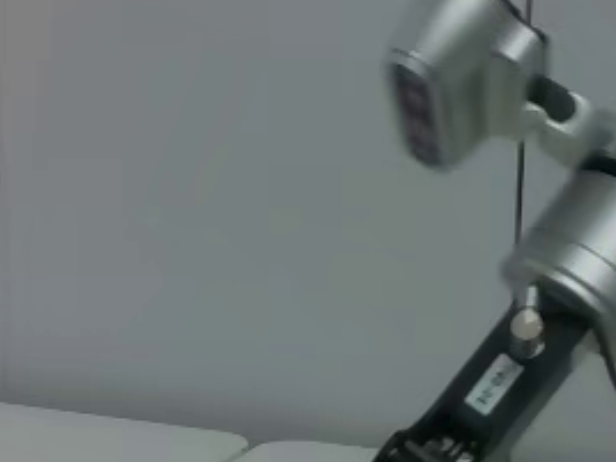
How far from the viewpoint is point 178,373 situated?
0.98 metres

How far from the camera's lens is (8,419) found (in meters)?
0.97

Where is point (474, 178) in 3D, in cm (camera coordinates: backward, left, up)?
(-88.8, -10.4, 3.3)

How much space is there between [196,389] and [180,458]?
0.10 metres

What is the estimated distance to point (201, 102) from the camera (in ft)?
3.09

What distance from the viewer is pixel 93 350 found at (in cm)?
99.9

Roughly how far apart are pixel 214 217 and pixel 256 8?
142 millimetres

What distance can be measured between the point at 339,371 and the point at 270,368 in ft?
0.16

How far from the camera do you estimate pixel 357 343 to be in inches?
36.67

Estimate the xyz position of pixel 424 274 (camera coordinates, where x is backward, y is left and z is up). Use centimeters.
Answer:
(-90.9, -7.5, -2.8)

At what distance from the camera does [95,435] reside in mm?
933

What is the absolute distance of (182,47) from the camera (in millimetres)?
939

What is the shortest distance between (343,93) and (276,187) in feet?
0.26

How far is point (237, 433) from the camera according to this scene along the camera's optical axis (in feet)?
3.18

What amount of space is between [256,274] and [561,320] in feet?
1.54

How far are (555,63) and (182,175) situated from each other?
260 millimetres

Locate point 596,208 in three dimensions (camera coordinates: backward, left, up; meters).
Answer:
(-0.504, -0.102, 0.008)

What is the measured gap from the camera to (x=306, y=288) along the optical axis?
93.7cm
